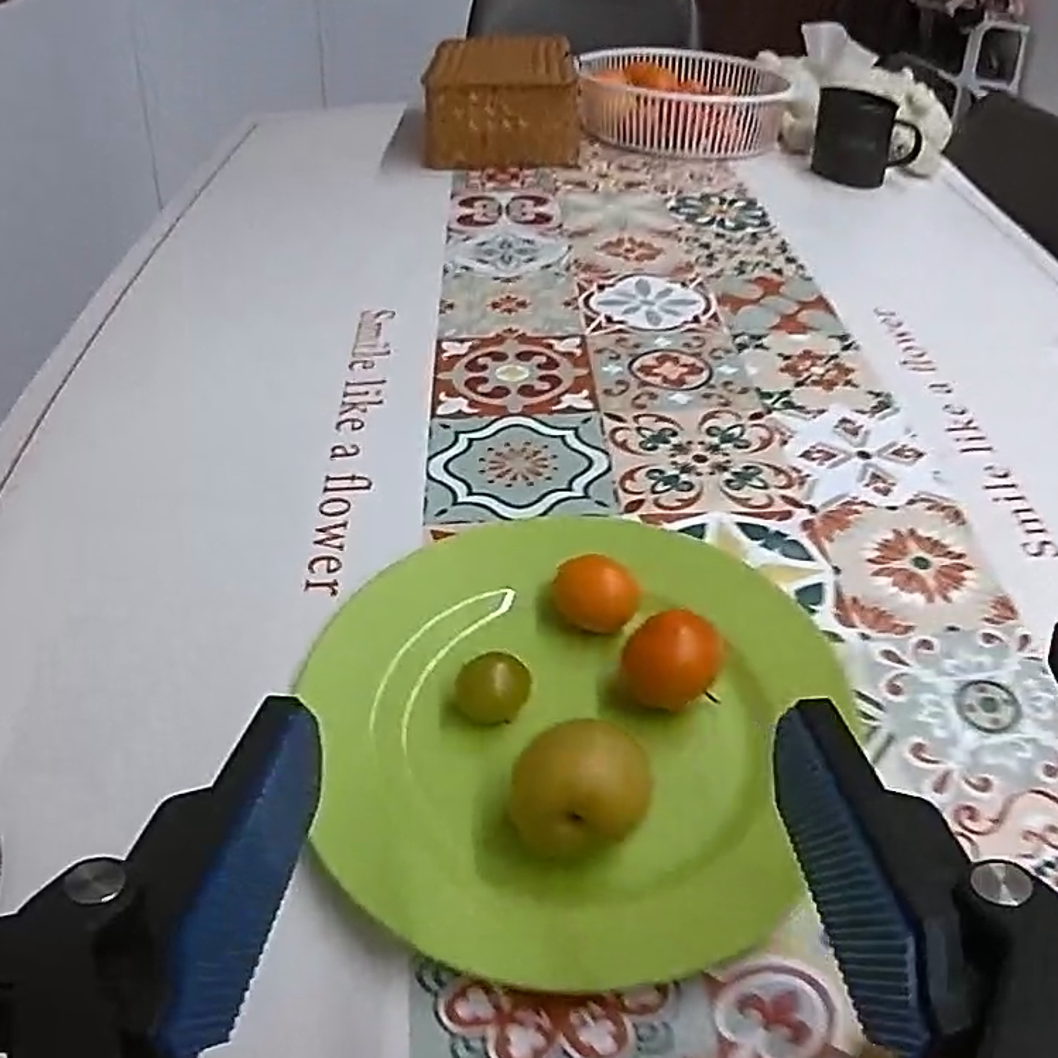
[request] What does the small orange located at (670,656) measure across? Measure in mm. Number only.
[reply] 41
